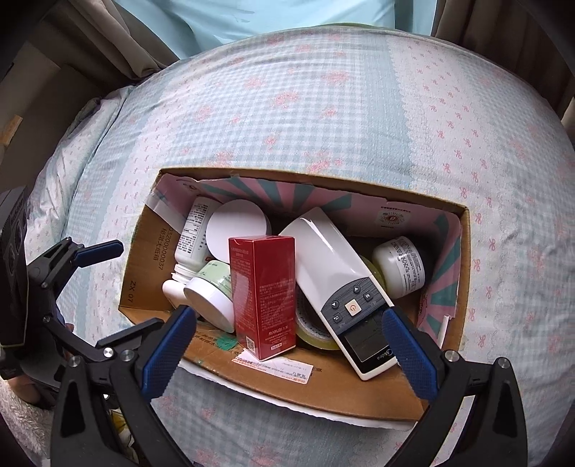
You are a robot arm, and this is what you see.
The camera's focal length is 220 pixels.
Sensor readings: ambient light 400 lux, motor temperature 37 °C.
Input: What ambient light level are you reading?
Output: My ambient light reading is 400 lux.
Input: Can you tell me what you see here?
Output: An open cardboard box holding a red carton, a white handheld device with buttons and several white containers sits on a patterned cloth, with black and blue gripper fingers reaching in.
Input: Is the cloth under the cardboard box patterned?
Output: Yes, it is patterned.
Input: So how far away from us is the small white jar at (399, 268) in this picture? Measure in cm. A rough figure will do. Leave out the unit.
Output: 17
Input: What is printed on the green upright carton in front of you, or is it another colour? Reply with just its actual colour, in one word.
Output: Red
